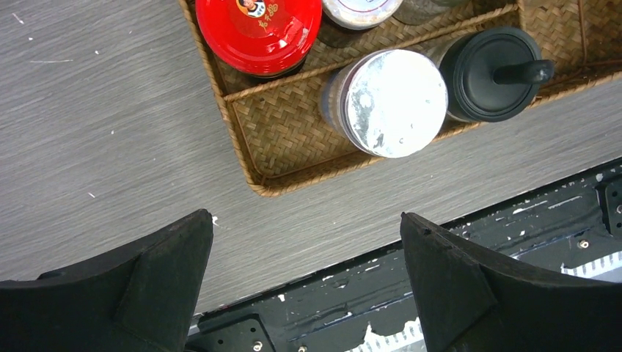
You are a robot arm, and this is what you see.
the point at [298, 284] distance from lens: 36.4 cm.
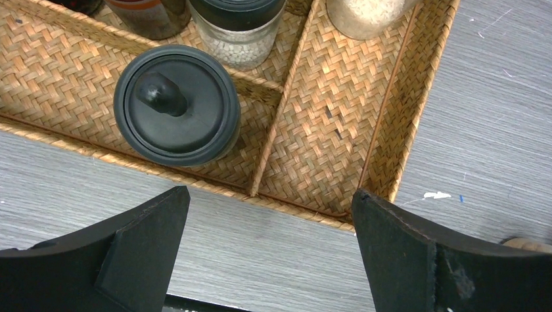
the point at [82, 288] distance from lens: 6.8 cm.
